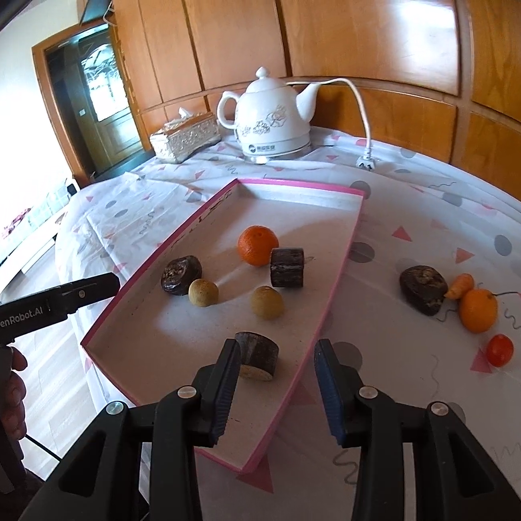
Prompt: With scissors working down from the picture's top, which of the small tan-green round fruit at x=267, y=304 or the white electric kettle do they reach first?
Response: The white electric kettle.

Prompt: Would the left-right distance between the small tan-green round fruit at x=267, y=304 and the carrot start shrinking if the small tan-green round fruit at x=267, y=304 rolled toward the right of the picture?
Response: Yes.

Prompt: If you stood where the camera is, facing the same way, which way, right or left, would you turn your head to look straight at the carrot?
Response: Right.

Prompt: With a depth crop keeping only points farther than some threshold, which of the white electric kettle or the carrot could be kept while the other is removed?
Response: The white electric kettle.

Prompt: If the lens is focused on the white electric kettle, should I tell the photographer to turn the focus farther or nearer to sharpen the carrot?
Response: Nearer.

